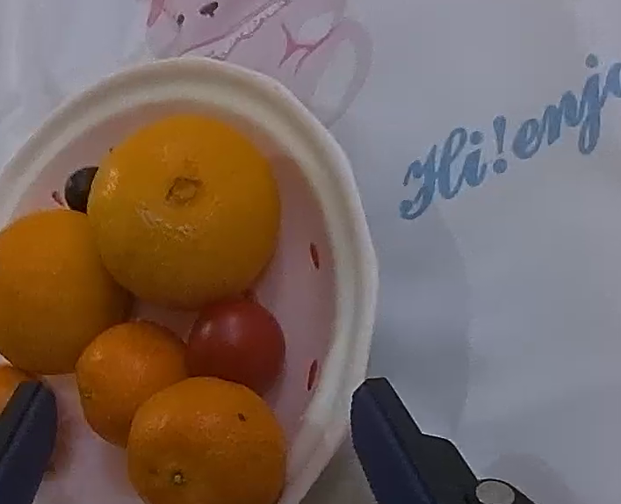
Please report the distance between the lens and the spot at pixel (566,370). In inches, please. 5.1
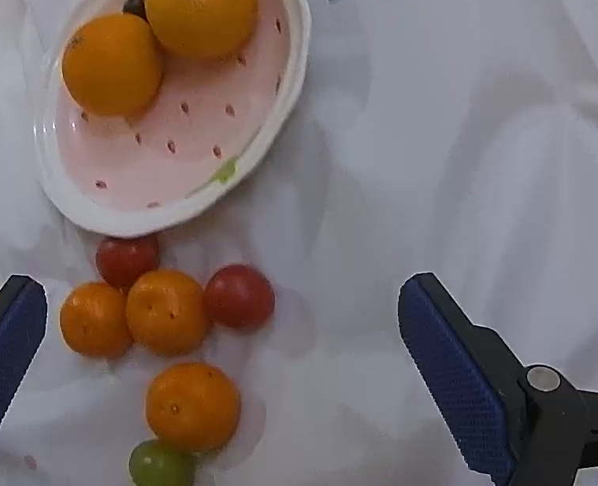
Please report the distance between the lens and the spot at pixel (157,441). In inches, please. 8.6
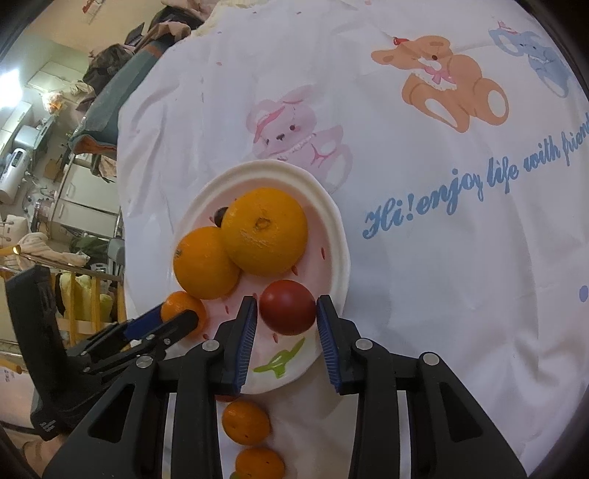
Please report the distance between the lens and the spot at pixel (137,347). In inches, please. 4.7
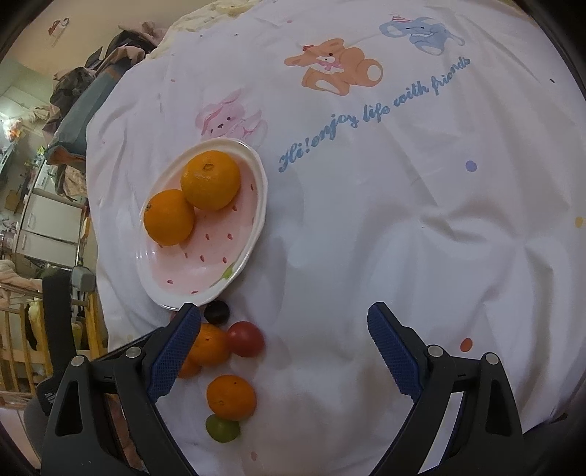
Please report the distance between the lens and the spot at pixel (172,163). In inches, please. 10.3
